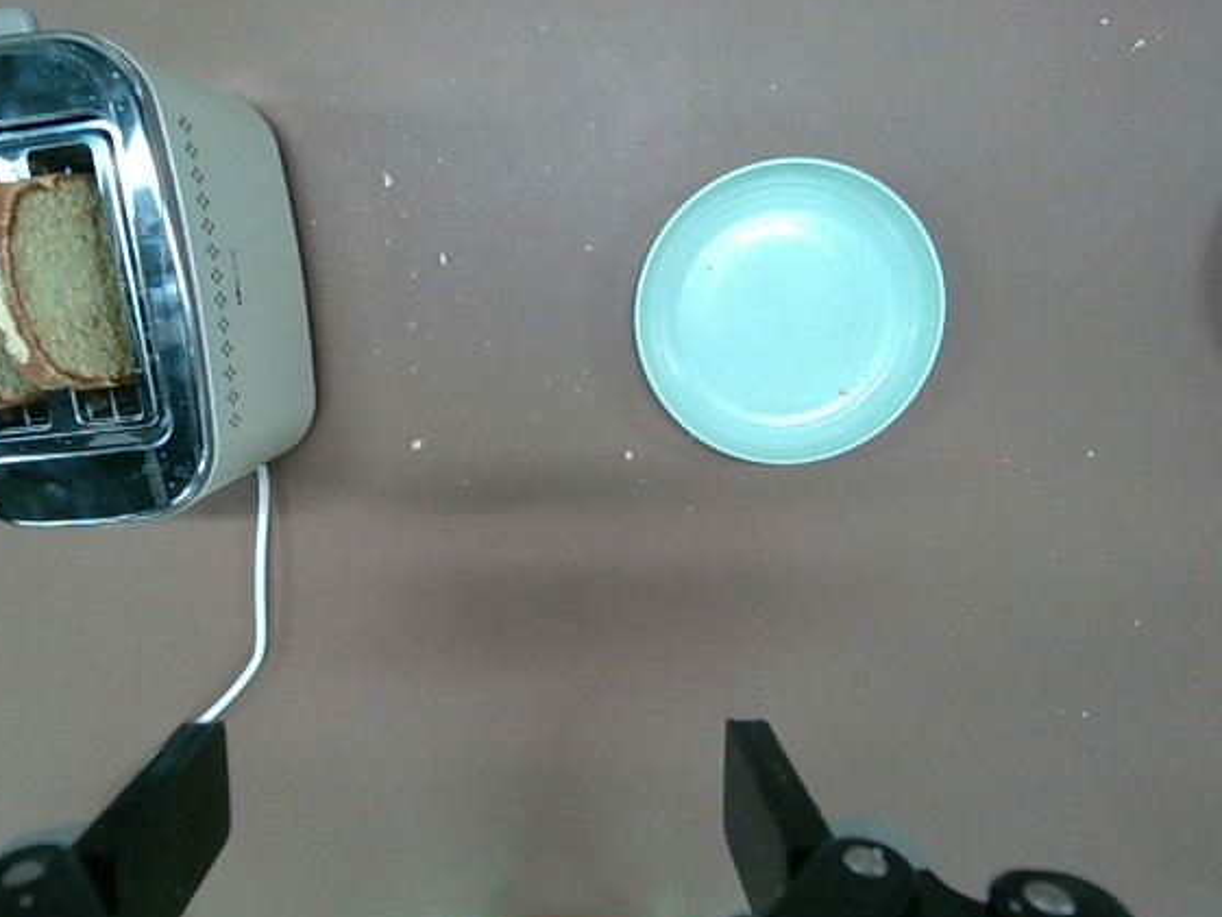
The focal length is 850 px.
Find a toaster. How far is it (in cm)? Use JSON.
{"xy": [25, 103], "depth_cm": 40.5}
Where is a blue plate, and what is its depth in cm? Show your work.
Location: (793, 290)
Edges: (637, 311), (944, 311)
Span in the image = 944 − 637 = 307 px
True span ≈ 19.7 cm
Distance = focal length × true span / span in the image = 850 × 19.7 / 307 = 54.5 cm
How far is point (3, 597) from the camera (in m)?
0.660
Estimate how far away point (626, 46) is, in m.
0.546
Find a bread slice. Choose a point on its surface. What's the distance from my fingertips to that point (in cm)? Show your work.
Where the fingertips would meet: pixel (479, 737), depth ≈ 16.4 cm
Bread slice: pixel (49, 266), depth ≈ 39.6 cm
Forward = object depth − fingertip depth = 39.6 − 16.4 = 23.2 cm
Right of the fingertips ≈ -21.8 cm
Down from the fingertips ≈ -13.4 cm
Distance = √(forward² + right² + down²) = √(23.2² + (-21.8)² + (-13.4)²) = 34.5 cm
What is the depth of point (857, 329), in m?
0.558
